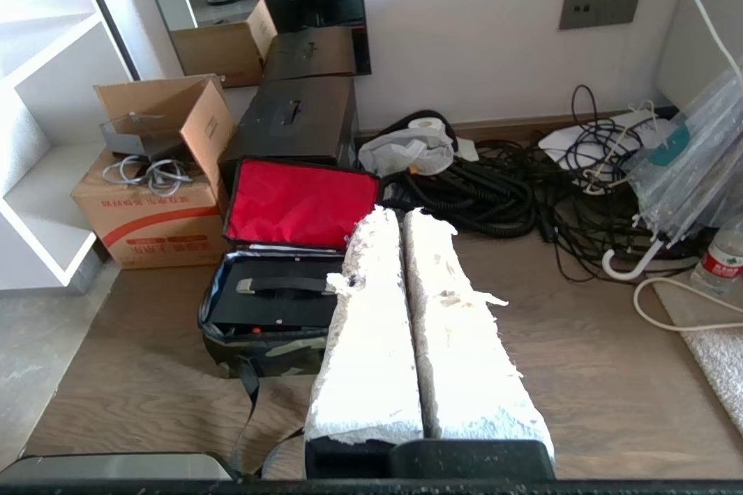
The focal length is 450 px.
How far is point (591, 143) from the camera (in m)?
1.133
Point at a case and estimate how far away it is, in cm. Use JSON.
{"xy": [298, 204], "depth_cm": 89.0}
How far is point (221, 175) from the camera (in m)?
0.961
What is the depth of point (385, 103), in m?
1.261
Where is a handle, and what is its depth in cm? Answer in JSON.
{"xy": [249, 286], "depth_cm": 81.3}
